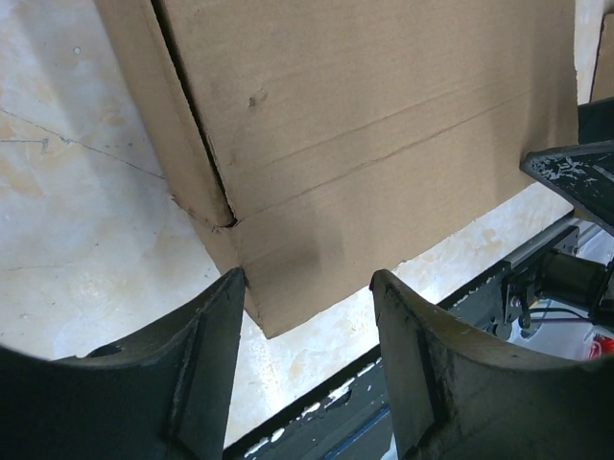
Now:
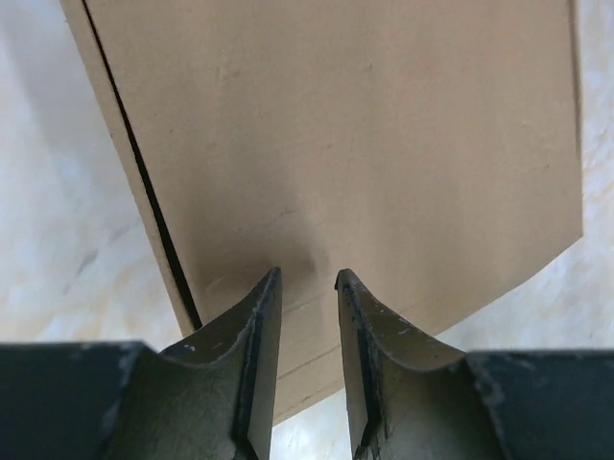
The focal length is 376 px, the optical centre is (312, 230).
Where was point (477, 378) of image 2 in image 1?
on the gripper
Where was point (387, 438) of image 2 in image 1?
on the gripper
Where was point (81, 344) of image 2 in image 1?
on the gripper
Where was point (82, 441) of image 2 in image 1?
on the gripper
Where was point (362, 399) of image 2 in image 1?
on the gripper
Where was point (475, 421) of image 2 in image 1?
on the gripper
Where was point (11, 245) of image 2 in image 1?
out of view
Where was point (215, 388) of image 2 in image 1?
on the gripper
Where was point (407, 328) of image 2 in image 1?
on the gripper
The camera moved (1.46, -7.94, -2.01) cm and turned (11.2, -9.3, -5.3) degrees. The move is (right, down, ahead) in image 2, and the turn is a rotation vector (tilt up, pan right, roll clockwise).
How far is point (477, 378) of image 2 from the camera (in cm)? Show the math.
In image 1: it moves with the camera, so can't triangulate
Depth ≈ 3.2 cm
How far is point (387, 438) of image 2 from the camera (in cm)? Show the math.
In image 1: it moves with the camera, so can't triangulate
Depth ≈ 6.6 cm
